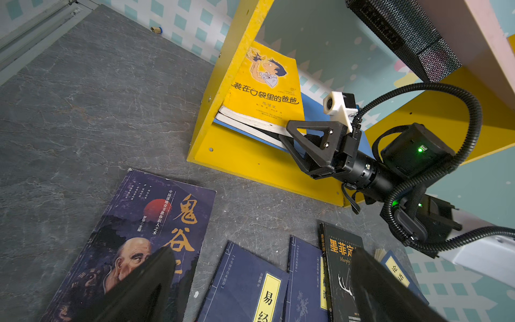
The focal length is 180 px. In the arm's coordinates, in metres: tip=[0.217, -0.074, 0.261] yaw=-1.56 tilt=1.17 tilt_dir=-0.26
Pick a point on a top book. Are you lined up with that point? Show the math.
Top book: pixel (263, 95)
Where the gripper would land if it went straight down: (169, 283)
Offset right in the picture ~ 0.052 m
Offset up in the picture ~ 0.240 m
Picture right, in the arm's axes = (cos(yaw), sin(yaw)) = (cos(-1.56), sin(-1.56)) = (0.011, -1.000)
Picture up, in the arm's axes = (-sin(yaw), cos(yaw)) = (1.000, 0.011)
Move = offset right * picture right + offset up * picture up = 0.052 * (0.011, -1.000) + 0.240 * (1.000, 0.011) = (0.241, -0.049) m
New position = tip + move = (0.217, -0.074) + (0.241, -0.049) = (0.458, -0.123) m
Distance to move = sqrt(0.241**2 + (-0.049)**2) = 0.246 m
Lined up (within 0.02 m)? 0.246 >= 0.02, so no
